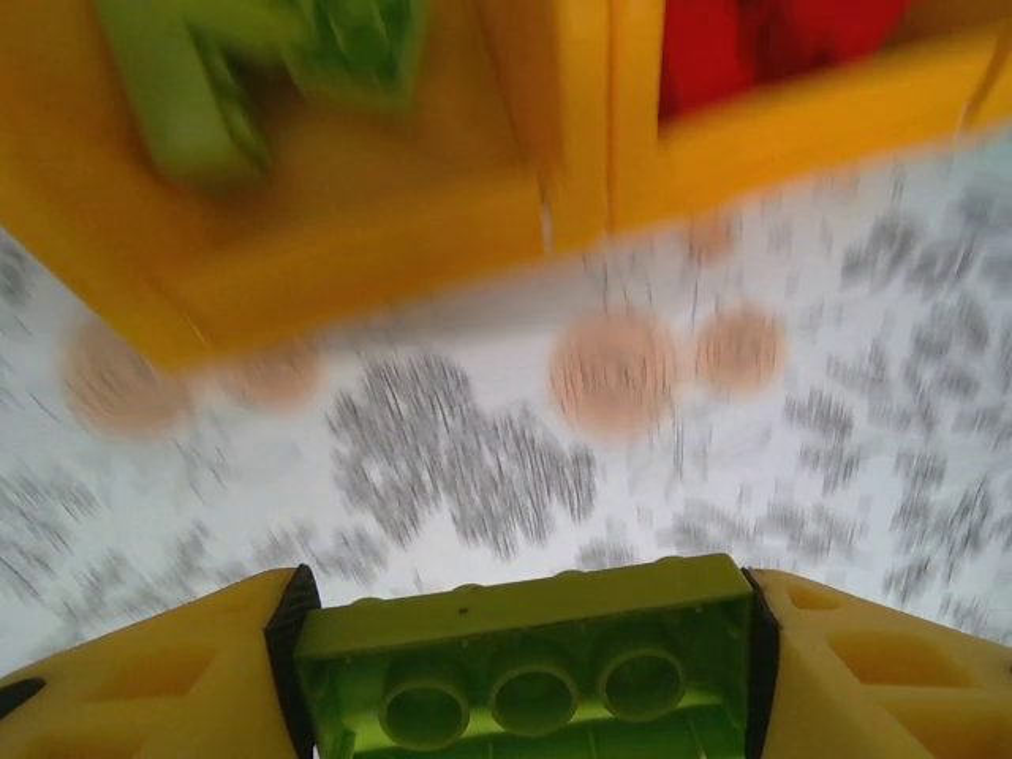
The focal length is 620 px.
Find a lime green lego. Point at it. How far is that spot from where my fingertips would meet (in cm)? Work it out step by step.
Where the fingertips would meet: at (523, 605), depth ≈ 9.4 cm
Lime green lego: at (617, 663), depth ≈ 7.7 cm
Forward = object depth - fingertip depth = 7.7 - 9.4 = -1.7 cm
Right of the fingertips ≈ 1.2 cm
Down from the fingertips ≈ 0.1 cm
Distance = √(forward² + right² + down²) = √((-1.7)² + 1.2² + 0.1²) = 2.1 cm
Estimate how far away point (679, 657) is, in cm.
7.9
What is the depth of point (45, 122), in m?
0.117
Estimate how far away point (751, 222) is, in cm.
19.7
